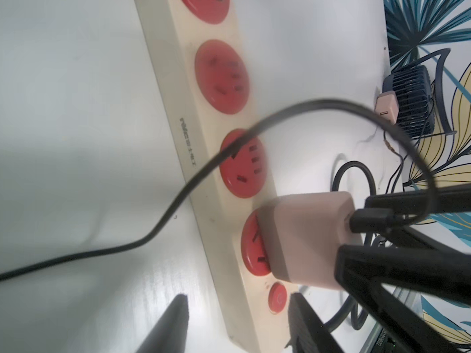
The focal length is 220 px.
Say how far the tool tip is from the red button near <277, 298>. (Unit: metres) 0.052
